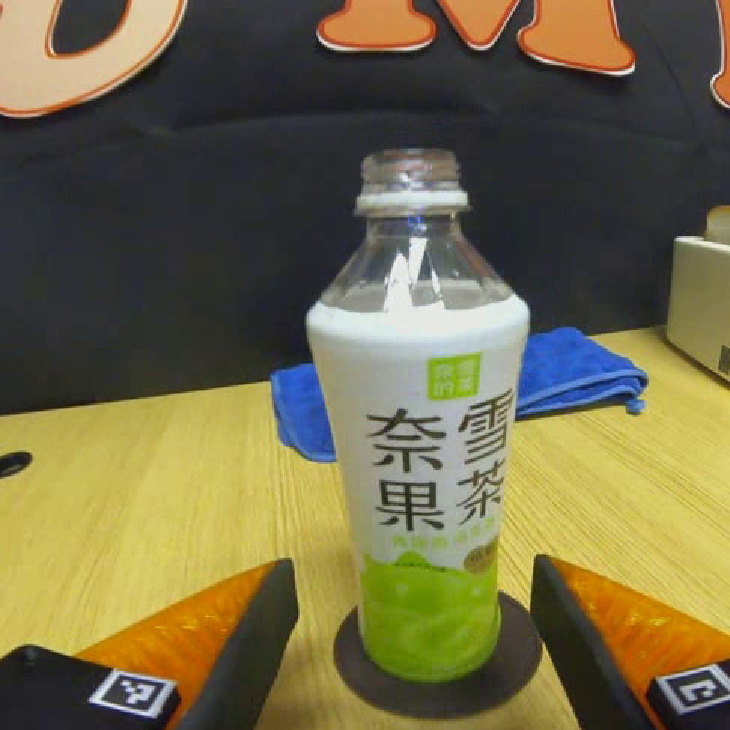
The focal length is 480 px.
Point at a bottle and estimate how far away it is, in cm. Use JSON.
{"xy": [417, 318], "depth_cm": 10.5}
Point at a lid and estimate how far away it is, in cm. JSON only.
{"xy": [411, 175], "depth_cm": 11.0}
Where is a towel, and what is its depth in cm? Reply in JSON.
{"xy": [578, 374], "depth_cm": 45.2}
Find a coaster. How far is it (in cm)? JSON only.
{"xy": [485, 690], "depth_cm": 16.1}
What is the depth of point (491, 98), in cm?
45.7
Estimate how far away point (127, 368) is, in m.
0.488
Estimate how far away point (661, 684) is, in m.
0.066
